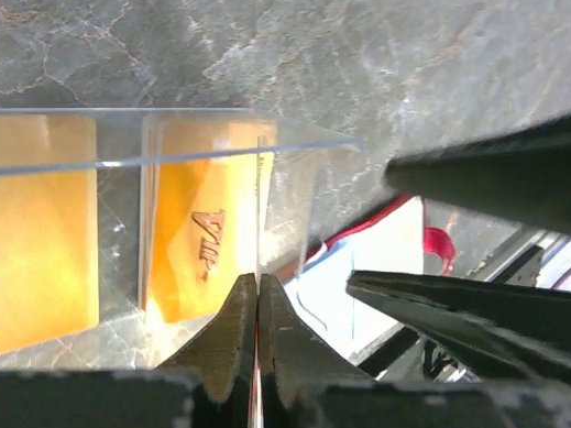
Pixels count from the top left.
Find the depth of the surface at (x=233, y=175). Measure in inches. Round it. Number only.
8
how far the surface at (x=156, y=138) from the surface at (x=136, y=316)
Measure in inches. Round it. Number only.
3
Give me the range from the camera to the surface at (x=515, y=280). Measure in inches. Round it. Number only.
20
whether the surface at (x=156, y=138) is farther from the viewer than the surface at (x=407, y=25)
No
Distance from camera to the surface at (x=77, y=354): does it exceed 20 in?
No
